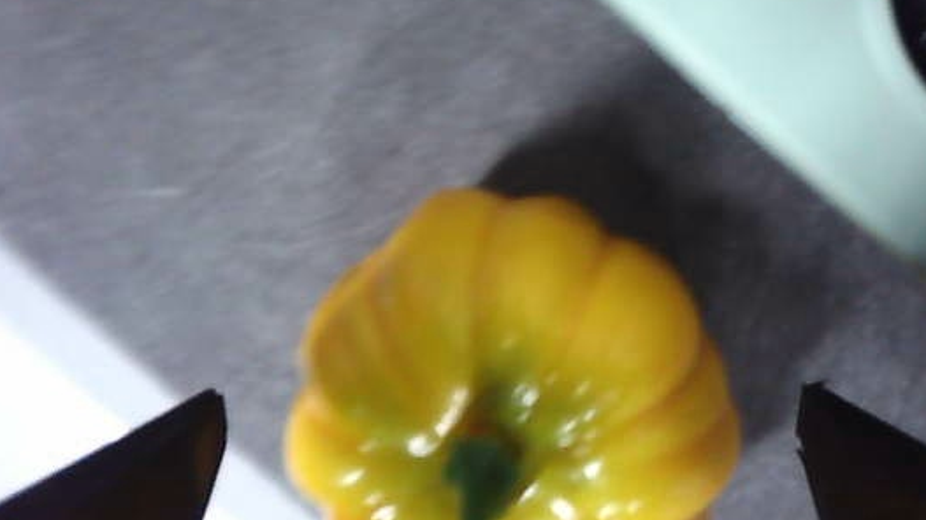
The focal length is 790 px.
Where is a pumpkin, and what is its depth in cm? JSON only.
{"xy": [515, 411], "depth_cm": 12.5}
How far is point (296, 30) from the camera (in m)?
0.173
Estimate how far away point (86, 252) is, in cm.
19.8
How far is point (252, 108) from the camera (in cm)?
18.0
